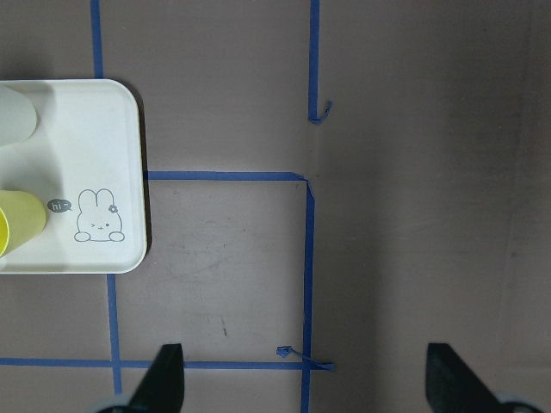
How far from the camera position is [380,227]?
0.473 m

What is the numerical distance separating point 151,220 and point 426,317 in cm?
35.5

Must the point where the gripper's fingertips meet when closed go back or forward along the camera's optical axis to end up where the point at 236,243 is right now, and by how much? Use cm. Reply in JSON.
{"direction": "forward", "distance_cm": 31.7}

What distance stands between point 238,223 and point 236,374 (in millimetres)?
196

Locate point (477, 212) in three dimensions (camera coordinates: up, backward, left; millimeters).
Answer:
(-5, -470, -235)

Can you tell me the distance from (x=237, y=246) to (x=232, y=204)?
51 millimetres

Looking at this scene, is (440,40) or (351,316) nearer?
(440,40)

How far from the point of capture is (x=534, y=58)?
0.440 meters

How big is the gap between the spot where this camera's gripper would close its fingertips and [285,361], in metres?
0.368

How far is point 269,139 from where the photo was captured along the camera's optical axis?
0.456 metres

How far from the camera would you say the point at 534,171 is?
1.514 feet

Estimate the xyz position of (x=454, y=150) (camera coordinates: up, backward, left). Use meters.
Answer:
(0.067, -0.458, -0.202)

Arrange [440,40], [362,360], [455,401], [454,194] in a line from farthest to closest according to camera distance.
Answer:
[362,360], [454,194], [440,40], [455,401]

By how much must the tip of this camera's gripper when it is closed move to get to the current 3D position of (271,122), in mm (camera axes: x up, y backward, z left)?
(155, -293, 19)

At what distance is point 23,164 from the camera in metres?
0.460

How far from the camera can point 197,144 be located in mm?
458

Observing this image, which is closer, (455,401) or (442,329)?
(455,401)

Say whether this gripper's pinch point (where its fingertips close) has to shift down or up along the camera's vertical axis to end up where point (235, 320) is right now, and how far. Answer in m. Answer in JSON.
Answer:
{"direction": "down", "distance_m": 0.081}

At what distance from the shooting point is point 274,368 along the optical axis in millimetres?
504

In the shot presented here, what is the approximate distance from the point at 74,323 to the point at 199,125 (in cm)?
29.2

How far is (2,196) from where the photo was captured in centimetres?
40.4

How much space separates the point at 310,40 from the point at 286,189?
6.59 inches

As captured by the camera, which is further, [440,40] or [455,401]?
[440,40]

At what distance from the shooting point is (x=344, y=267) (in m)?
0.482

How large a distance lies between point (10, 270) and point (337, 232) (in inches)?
15.62

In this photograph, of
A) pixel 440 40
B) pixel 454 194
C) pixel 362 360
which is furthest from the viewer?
pixel 362 360

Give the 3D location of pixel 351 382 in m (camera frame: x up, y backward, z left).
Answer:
(-0.221, -0.507, -0.094)
